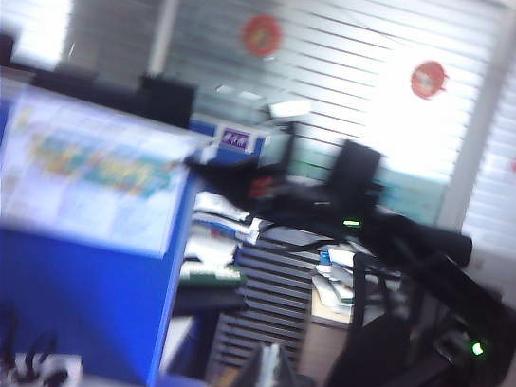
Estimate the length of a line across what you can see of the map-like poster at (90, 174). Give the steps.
Actual span ≈ 21.5 cm
Endpoints: (73, 238), (108, 109)
Apparent span = sqrt((108 - 73)^2 + (238 - 109)^2) = 134 px
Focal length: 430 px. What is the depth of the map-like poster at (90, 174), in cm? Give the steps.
Distance from the camera = focal length * actual span / apparent span = 430 * 21.5 / 134 = 69.0 cm
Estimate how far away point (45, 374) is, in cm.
69.2
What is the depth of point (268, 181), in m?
0.452
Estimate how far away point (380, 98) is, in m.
1.628
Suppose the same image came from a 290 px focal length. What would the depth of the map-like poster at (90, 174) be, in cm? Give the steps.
Distance from the camera = focal length * actual span / apparent span = 290 * 21.5 / 134 = 46.5 cm
